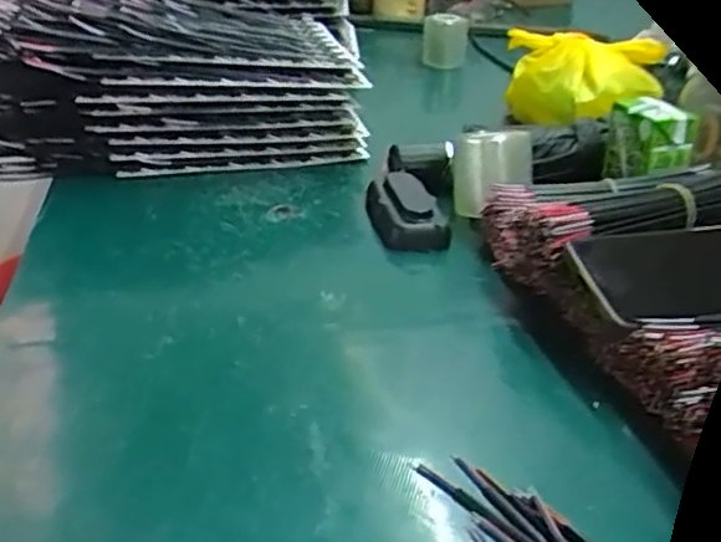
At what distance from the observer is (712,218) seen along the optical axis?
491 millimetres

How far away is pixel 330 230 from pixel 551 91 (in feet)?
0.81

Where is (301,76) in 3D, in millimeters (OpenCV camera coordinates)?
(-54, -176, 693)

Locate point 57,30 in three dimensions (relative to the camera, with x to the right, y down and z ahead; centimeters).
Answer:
(-26.0, -20.6, 65.6)

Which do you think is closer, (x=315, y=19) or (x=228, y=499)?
(x=228, y=499)

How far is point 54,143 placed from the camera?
0.68m

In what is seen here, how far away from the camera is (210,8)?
0.79 meters

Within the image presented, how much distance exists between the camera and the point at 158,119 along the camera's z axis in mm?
680

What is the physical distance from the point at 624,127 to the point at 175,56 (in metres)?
0.38

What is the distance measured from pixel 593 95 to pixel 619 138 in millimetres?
115

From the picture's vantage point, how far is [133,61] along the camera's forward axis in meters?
0.66

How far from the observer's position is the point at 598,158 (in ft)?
2.12

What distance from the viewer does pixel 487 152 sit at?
60.0cm

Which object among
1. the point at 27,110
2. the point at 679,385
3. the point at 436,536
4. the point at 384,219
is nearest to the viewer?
the point at 436,536

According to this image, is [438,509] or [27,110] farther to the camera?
[27,110]

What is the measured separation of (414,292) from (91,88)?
331 millimetres

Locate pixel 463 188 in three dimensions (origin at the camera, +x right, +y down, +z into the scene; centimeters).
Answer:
(8.4, -6.7, 62.2)

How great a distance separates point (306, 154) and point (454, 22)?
34.6 cm

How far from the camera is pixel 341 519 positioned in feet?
1.14

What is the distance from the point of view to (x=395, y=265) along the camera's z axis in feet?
1.94

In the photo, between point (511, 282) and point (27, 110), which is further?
point (27, 110)

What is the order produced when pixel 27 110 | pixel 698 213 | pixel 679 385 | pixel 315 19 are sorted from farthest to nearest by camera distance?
pixel 315 19
pixel 27 110
pixel 698 213
pixel 679 385

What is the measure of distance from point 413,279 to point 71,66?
0.34 metres
